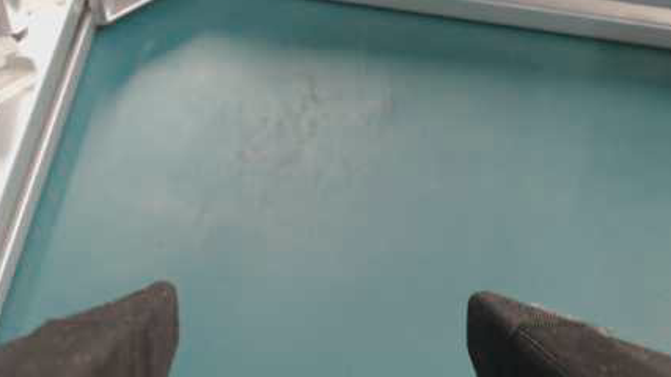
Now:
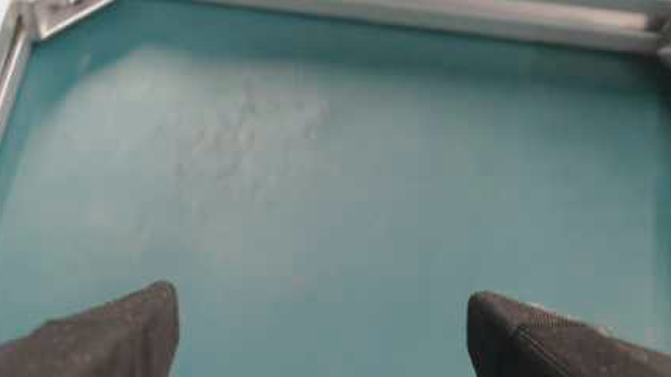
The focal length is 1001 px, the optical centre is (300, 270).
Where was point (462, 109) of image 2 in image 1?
[524, 103]
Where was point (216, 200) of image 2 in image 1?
[277, 187]
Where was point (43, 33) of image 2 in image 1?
[108, 17]
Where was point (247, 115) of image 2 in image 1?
[309, 104]
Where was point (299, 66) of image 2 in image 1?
[361, 57]
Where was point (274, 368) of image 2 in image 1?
[334, 355]
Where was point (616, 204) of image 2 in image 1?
out of view
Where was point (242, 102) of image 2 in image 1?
[304, 91]
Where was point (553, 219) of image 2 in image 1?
[615, 215]
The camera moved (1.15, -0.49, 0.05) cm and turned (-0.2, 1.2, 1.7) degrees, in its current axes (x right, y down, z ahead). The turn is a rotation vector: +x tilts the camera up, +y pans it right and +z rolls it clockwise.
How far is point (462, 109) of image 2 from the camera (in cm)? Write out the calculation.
Same point in image 1: (524, 103)
Lens distortion: small
With the camera's turn undone = (524, 103) rotated by (0.2, -1.2, -1.7) degrees = (497, 94)
Disparity in x = 497 − 462 = 35 px
Pixels from centre = 497 − 300 = 197 px
Depth = (focal length × move right − pixels from centre × move ahead) ÷ disparity = (1001 × 1.15 − 197 × 0.05) ÷ 35 = (1151.15 − 9.85) ÷ 35 = 1141.3 ÷ 35 = 32.6 cm
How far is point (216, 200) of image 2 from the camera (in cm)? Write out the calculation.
Same point in image 1: (277, 187)
Lens distortion: small
With the camera's turn undone = (277, 187) rotated by (0.2, -1.2, -1.7) degrees = (253, 184)
Disparity in x = 253 − 216 = 37 px
Pixels from centre = 253 − 300 = -47 px
Depth = (focal length × move right − pixels from centre × move ahead) ÷ disparity = (1001 × 1.15 − (-47) × 0.05) ÷ 37 = (1151.15 − (-2.35)) ÷ 37 = 1153.5 ÷ 37 = 31.2 cm
